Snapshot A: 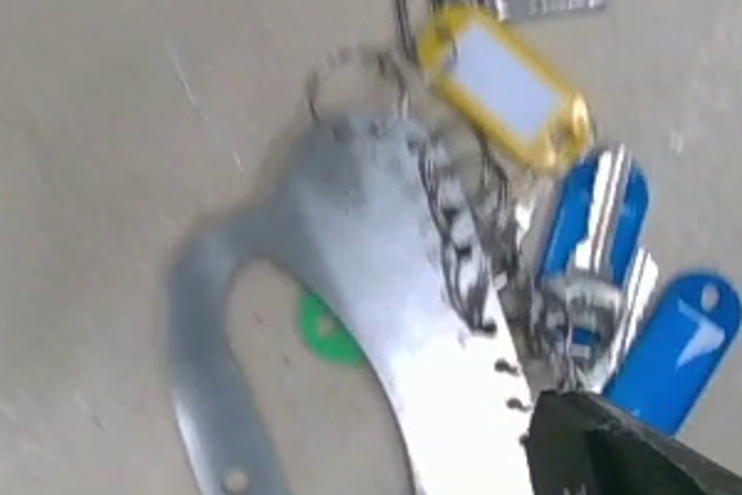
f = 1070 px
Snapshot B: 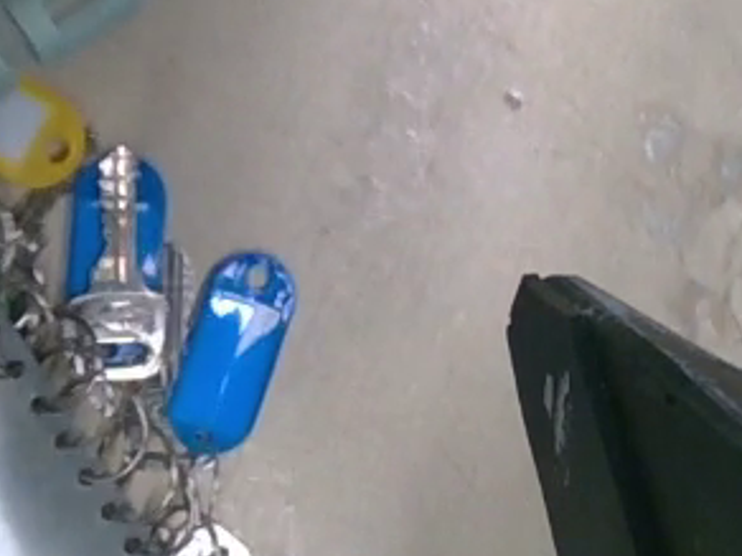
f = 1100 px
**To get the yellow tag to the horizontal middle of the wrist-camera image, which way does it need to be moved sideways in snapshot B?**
Right.

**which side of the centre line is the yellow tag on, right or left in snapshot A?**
Right.

